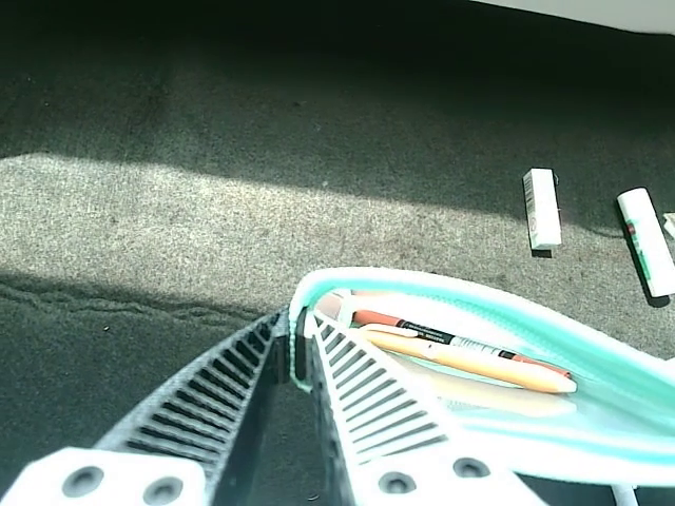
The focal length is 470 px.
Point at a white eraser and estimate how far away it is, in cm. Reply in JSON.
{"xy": [541, 209], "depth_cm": 33.6}
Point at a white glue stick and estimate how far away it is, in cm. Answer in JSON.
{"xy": [645, 239], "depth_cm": 33.6}
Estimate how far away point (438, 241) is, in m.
0.334
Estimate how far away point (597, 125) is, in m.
0.362
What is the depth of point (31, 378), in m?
0.299
